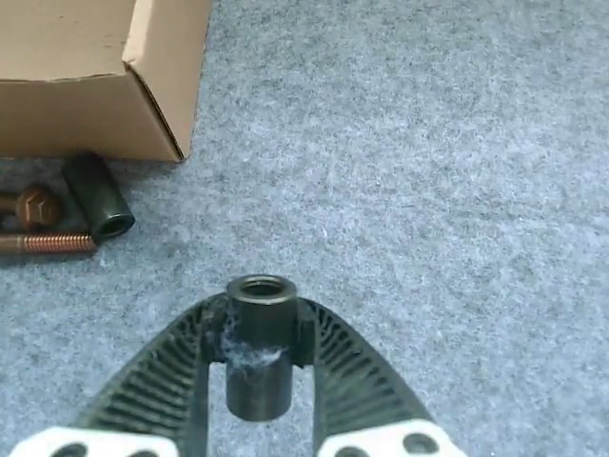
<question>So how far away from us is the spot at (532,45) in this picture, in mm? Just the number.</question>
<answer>217</answer>
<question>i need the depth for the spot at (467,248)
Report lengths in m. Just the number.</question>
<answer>0.186</answer>
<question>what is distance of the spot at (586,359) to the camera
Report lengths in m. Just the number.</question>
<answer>0.169</answer>
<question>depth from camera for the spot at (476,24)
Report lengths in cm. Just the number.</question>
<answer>22.2</answer>
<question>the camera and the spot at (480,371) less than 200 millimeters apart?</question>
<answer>yes</answer>
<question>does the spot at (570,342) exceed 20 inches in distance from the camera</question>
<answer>no</answer>
